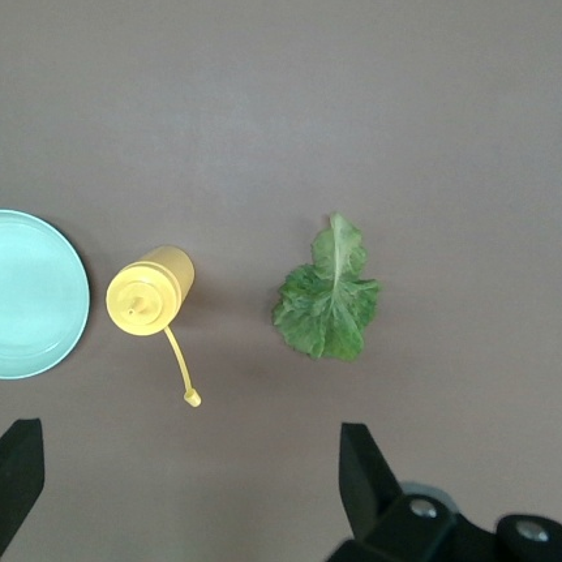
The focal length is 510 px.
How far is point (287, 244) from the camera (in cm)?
59.0
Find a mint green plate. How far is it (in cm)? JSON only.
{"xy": [7, 292], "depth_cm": 59.5}
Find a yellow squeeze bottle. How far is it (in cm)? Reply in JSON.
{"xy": [150, 295], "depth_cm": 42.5}
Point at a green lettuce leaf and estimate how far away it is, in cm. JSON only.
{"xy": [330, 303], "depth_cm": 58.1}
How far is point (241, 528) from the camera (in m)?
0.627
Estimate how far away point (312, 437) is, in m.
0.613
